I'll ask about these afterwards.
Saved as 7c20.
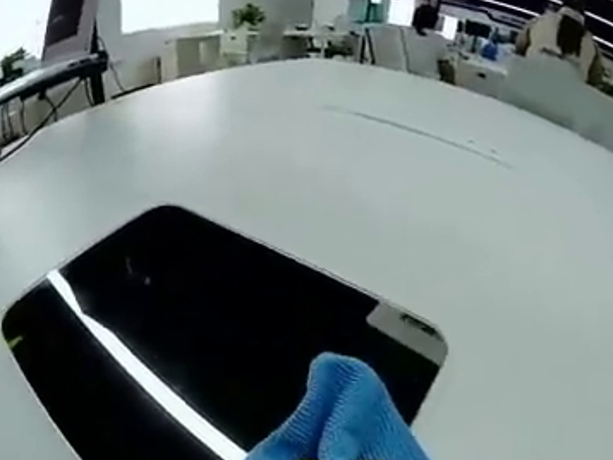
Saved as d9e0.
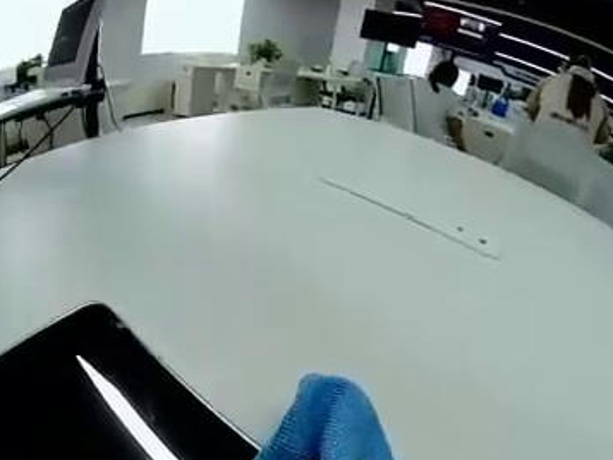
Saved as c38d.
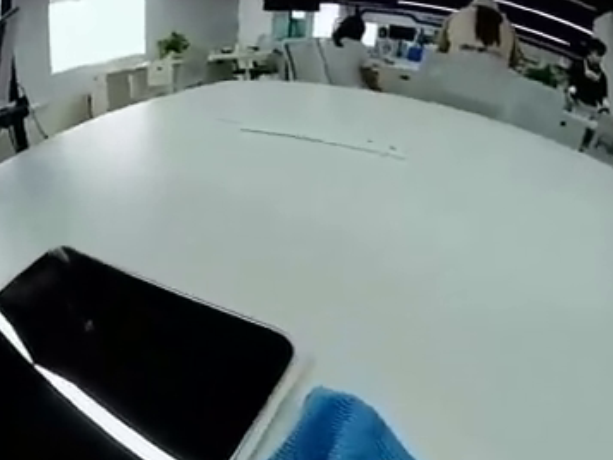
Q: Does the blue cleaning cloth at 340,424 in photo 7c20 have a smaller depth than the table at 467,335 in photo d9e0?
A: Yes.
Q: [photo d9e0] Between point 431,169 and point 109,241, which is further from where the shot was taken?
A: Point 431,169.
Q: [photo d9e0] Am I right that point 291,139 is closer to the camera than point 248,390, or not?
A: No.
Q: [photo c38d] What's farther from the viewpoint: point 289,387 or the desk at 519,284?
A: The desk at 519,284.
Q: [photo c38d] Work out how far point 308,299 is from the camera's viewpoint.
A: 206 millimeters.
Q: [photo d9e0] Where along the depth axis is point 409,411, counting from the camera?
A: 185 millimeters.
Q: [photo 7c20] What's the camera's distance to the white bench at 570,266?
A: 242 millimeters.
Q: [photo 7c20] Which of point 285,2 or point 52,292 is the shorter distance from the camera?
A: Point 52,292.
